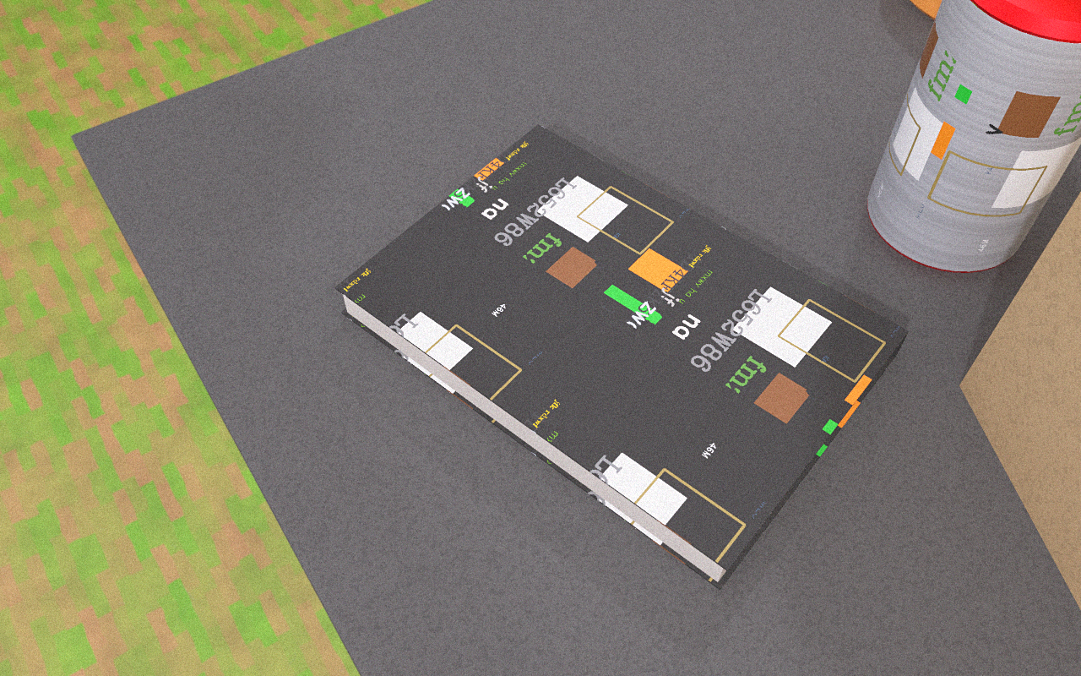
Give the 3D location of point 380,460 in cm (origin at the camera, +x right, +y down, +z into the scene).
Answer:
(-5.9, 4.5, 35.1)

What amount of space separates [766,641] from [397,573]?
0.12 m

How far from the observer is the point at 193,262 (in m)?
0.41

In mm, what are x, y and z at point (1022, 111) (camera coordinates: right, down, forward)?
(167, -79, 333)

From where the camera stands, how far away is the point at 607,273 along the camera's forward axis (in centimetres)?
38.3

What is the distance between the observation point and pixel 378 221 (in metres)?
0.42

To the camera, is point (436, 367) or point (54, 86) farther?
point (54, 86)

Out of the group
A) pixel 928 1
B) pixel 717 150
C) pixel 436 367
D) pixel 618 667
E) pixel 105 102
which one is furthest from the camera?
pixel 105 102

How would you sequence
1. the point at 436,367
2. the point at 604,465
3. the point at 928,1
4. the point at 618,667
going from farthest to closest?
the point at 928,1, the point at 436,367, the point at 604,465, the point at 618,667

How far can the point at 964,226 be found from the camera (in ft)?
1.24

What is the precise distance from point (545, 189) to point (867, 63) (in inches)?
7.75

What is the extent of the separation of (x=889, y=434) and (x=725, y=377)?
66mm

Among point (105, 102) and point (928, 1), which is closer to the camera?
point (928, 1)

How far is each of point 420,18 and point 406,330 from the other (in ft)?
0.73

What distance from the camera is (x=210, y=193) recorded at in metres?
0.43

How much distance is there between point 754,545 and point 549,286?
0.410ft

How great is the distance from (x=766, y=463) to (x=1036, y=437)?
92 mm

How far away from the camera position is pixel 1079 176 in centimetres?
44.0

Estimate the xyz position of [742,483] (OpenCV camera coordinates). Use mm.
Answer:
(69, 50, 327)

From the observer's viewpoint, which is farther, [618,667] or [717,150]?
[717,150]

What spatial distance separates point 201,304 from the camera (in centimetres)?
39.5

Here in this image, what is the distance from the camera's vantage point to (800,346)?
0.36m

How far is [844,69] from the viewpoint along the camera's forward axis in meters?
0.49
